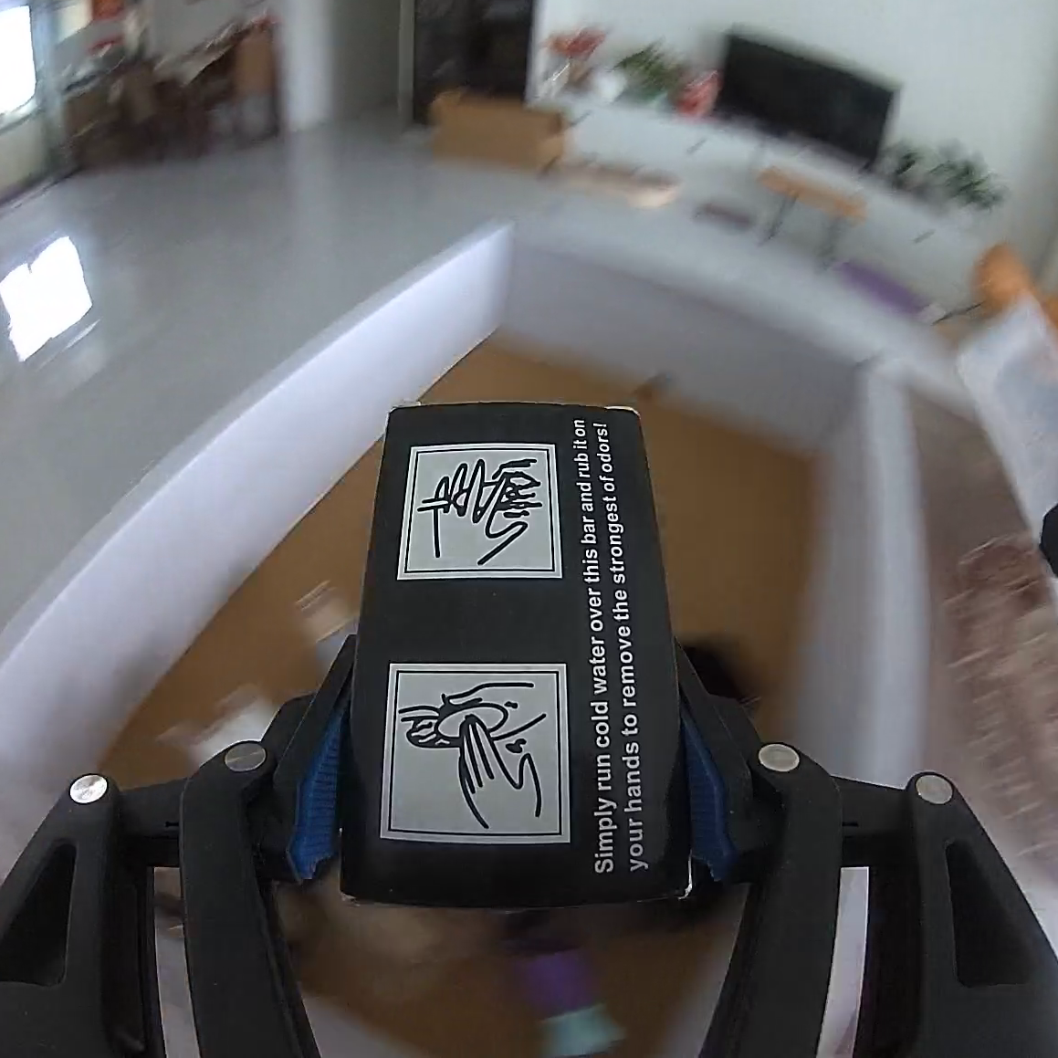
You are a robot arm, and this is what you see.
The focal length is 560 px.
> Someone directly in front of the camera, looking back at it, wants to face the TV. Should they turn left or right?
left
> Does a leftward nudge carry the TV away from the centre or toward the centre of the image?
toward the centre
